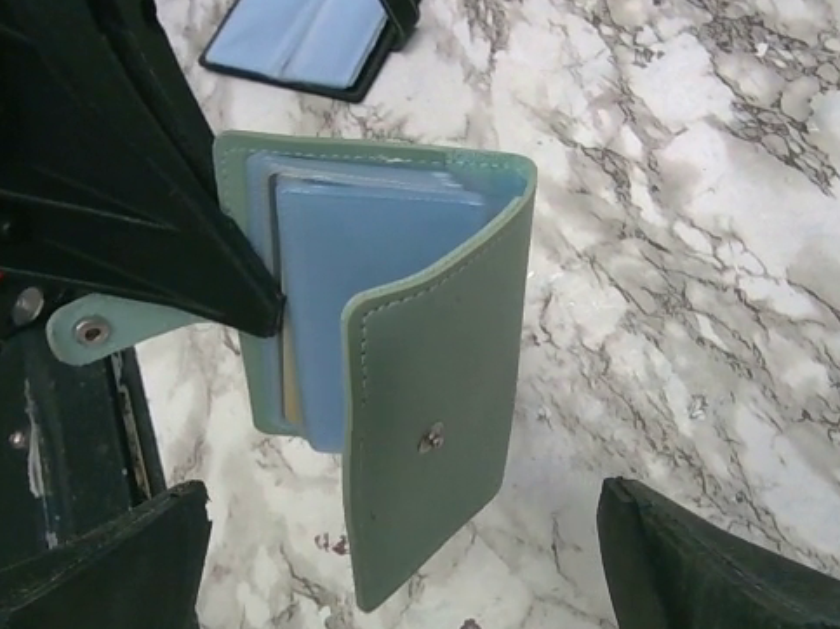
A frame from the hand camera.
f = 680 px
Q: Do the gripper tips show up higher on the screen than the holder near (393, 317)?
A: no
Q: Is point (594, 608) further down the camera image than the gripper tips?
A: yes
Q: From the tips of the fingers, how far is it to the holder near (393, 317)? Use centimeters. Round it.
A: 4 cm
